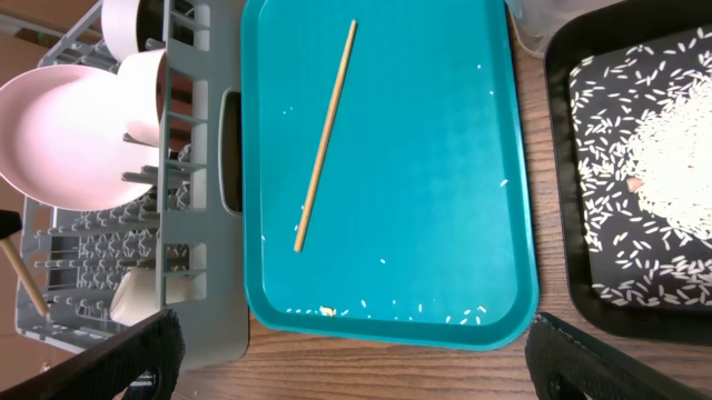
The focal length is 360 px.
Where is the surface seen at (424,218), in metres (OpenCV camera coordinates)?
(0.059, 0.017, 0.302)

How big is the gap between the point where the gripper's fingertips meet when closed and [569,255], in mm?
182

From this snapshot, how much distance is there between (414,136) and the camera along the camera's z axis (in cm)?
31.3

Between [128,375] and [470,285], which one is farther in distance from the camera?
[470,285]

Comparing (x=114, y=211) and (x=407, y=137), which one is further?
(x=114, y=211)

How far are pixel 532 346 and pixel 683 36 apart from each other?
23.8cm

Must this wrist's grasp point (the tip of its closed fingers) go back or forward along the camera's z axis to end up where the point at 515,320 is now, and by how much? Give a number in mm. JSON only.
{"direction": "forward", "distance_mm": 152}

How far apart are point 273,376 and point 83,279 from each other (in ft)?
1.455

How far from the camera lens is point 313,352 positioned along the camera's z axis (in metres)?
0.363

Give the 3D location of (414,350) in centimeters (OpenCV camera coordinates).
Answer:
(5.1, 12.7, 30.0)

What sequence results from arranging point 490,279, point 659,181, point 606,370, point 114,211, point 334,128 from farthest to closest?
point 114,211 → point 334,128 → point 490,279 → point 659,181 → point 606,370

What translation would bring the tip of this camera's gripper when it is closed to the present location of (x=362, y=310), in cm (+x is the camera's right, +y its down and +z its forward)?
(0.8, 6.7, 23.4)

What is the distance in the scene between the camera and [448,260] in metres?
0.287

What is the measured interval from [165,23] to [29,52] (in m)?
0.725

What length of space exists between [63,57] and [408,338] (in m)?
0.764

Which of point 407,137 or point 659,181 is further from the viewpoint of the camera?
point 407,137

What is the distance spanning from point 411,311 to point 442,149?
0.137m

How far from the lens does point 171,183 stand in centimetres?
38.1

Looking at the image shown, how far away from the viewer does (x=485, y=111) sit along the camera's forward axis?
28.0 centimetres

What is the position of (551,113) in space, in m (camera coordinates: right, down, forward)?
(0.130, -0.055, 0.235)

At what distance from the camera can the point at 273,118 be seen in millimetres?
419

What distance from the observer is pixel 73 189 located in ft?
1.430

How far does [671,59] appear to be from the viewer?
218 millimetres

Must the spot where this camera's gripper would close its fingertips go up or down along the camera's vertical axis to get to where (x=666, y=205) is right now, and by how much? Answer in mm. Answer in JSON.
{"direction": "up", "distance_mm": 31}

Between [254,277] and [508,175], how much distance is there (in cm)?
28.5

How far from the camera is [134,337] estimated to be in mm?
76

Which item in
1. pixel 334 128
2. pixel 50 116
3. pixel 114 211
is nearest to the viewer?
pixel 334 128
